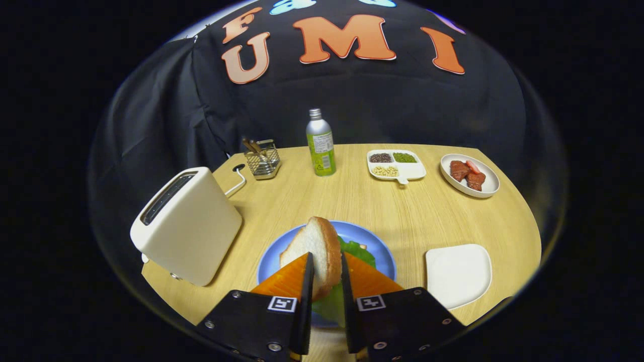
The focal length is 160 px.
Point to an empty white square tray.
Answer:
(459, 274)

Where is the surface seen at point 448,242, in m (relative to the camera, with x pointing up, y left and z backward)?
(-0.117, -0.226, -0.229)

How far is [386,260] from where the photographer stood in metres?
0.214

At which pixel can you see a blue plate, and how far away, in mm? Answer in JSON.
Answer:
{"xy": [375, 240], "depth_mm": 242}

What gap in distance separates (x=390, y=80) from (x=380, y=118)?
196mm

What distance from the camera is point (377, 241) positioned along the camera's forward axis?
238 mm

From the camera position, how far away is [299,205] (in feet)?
1.241

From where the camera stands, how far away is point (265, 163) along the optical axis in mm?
472

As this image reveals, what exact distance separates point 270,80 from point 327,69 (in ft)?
0.858

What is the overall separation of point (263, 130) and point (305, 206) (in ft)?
2.033

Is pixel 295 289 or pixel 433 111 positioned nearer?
pixel 295 289

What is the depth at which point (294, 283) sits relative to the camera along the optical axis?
89mm

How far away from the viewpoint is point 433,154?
1.636 ft

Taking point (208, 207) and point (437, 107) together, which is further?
point (437, 107)

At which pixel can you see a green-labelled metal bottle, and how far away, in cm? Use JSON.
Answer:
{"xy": [320, 143], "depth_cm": 39.5}

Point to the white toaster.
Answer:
(187, 226)

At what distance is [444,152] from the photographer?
502 mm

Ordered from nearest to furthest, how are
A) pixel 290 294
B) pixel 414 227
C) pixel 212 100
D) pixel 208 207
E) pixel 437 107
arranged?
1. pixel 290 294
2. pixel 208 207
3. pixel 414 227
4. pixel 437 107
5. pixel 212 100

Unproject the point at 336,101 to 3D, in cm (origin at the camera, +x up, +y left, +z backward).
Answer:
(39.6, -4.0, -57.4)

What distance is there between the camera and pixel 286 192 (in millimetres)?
425

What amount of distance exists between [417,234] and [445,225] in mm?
69
